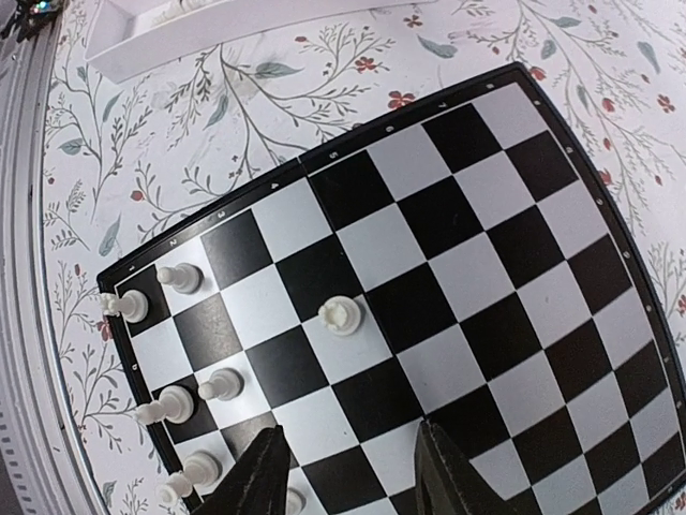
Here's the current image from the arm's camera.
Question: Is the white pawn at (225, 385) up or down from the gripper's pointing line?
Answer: Down

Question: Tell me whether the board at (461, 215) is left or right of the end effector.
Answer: Right

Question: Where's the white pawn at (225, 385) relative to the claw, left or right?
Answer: Left

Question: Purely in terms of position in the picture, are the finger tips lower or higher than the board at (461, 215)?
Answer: Lower

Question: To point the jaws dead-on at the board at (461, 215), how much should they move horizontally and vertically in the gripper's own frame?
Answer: 5.4 cm to the right, 3.4 cm up

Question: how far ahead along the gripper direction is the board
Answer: Approximately 9.6 cm

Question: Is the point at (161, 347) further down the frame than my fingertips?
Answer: No

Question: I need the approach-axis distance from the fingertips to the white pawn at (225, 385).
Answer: Approximately 5.5 cm

